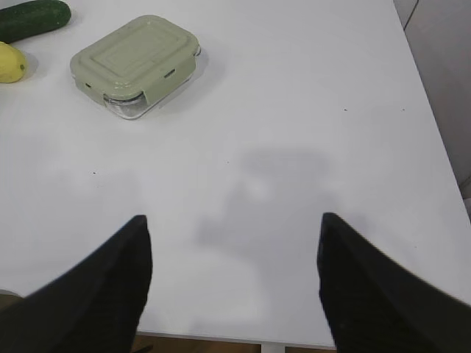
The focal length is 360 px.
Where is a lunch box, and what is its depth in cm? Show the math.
Location: (136, 65)
Opposite edges: (89, 97), (193, 35)
Apparent size = sqrt((193 - 89)^2 + (97 - 35)^2) = 121 px
Actual size: about 14.6 cm
Distance from the camera = focal length * actual size / apparent size = 360 * 14.6 / 121 = 43.4 cm
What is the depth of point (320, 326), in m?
0.319
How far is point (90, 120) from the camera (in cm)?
43.7
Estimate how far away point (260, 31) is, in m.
0.559
